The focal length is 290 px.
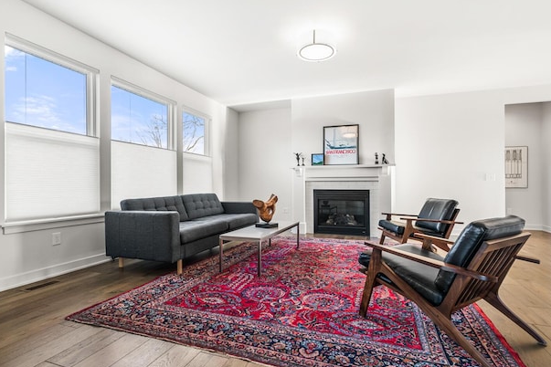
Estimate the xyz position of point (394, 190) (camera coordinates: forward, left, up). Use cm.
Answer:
(554, -231, -14)

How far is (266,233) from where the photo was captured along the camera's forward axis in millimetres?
3154

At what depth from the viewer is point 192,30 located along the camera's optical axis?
10.6 feet

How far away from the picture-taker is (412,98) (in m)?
5.57

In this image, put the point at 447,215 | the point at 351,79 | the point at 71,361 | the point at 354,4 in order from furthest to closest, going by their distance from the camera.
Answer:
the point at 351,79, the point at 447,215, the point at 354,4, the point at 71,361

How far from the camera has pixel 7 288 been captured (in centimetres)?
258

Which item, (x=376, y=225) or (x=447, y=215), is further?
(x=376, y=225)

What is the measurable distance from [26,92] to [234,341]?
10.3ft

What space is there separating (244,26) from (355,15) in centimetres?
118

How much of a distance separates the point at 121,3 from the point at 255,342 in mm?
3149

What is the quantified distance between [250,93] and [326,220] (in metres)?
2.85

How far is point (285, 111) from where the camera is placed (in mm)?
6366

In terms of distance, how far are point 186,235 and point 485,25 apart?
3915 mm

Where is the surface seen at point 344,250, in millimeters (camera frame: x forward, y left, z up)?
(3974, -957, -937)

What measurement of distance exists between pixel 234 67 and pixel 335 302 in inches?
137

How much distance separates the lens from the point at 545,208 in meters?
5.57

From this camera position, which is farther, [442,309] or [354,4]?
[354,4]

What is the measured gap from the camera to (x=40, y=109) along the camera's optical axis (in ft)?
9.82

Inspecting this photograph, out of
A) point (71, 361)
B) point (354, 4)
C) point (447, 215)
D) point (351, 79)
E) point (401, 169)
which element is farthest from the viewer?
point (401, 169)

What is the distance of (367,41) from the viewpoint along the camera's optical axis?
3465mm

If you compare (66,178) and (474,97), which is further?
(474,97)

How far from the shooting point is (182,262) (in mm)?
3218

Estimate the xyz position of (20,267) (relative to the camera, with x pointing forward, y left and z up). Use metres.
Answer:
(2.72, 2.39, -0.79)
